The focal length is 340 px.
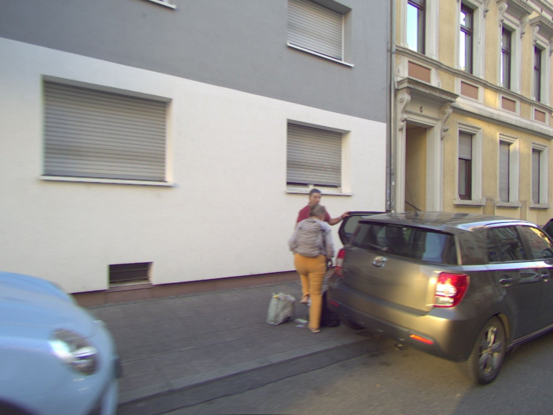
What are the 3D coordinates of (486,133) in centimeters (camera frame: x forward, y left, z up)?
(1138, -676, 229)

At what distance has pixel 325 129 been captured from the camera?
25.2ft

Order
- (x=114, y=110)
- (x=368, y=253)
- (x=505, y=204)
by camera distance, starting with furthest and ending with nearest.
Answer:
(x=505, y=204) → (x=114, y=110) → (x=368, y=253)

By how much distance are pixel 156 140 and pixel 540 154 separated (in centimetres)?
1489

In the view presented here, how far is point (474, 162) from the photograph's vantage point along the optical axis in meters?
11.0

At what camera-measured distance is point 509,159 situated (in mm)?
12446

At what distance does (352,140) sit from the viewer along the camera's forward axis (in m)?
7.70

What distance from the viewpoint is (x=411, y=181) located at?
33.4 ft

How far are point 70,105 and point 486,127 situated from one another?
1185 centimetres

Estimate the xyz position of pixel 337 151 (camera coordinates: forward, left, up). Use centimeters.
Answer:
(787, -139, 122)

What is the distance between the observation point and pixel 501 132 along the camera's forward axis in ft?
39.0

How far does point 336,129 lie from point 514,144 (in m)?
8.56

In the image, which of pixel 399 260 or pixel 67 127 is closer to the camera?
pixel 399 260

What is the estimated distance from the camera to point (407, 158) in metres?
10.3

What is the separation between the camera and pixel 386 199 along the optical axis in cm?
843

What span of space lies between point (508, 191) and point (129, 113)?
12.7 metres

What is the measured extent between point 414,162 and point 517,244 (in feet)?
21.5

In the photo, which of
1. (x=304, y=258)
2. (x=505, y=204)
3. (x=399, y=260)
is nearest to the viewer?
(x=399, y=260)

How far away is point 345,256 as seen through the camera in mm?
4114

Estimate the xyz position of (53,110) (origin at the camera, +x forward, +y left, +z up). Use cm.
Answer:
(463, 314, 131)

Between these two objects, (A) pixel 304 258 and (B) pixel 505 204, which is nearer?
(A) pixel 304 258

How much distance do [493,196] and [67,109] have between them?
12.3 m

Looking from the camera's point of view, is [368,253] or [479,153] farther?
[479,153]
